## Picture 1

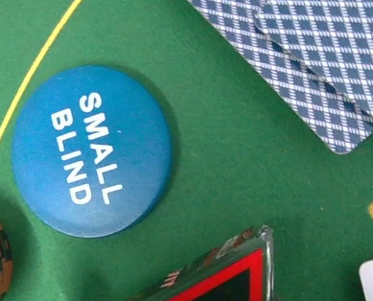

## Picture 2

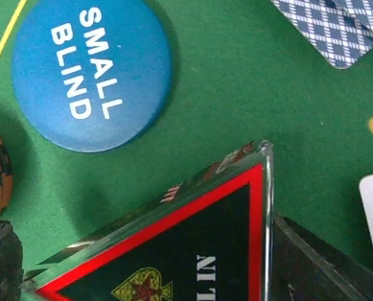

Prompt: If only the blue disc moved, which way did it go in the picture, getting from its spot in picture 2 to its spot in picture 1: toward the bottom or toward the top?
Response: Toward the bottom.

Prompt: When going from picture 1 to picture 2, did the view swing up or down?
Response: Down.

